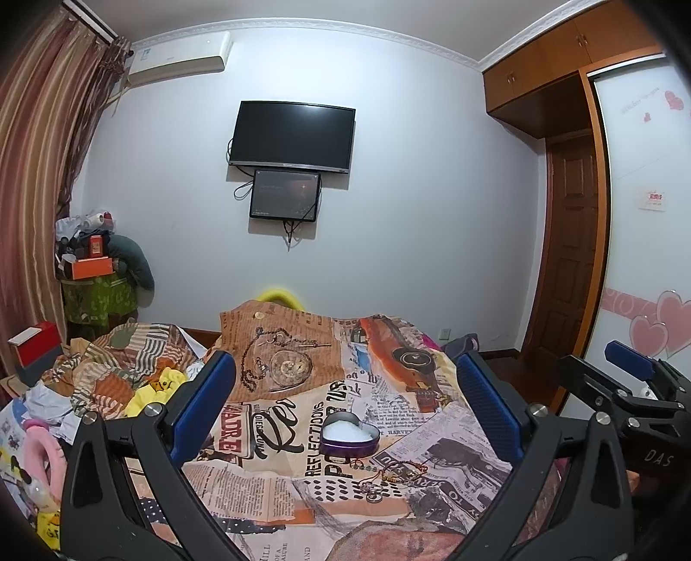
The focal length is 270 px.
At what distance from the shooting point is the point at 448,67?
148.8 centimetres

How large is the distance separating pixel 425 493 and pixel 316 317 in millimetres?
832

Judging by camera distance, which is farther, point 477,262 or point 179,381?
point 477,262

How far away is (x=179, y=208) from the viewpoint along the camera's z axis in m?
1.405

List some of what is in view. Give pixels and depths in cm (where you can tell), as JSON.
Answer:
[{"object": "small metal ring", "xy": [374, 497]}, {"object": "heart-shaped tin", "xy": [350, 435], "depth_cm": 39.0}]

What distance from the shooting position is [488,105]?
1.559 meters

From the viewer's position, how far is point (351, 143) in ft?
4.766

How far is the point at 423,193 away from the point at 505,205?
0.751 metres

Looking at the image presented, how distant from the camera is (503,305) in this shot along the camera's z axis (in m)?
1.929

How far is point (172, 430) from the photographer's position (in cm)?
5.9

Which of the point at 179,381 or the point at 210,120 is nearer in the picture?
the point at 179,381

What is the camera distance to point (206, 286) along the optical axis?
1.524m

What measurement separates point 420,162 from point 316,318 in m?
1.248

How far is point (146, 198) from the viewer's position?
1.339m

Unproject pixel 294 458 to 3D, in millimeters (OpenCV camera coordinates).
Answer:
(-82, 286, 343)

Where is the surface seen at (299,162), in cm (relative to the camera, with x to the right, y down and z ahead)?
(-27.1, -67.4, 142.1)

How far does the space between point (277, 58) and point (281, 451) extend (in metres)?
2.068

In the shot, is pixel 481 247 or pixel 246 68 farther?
pixel 481 247
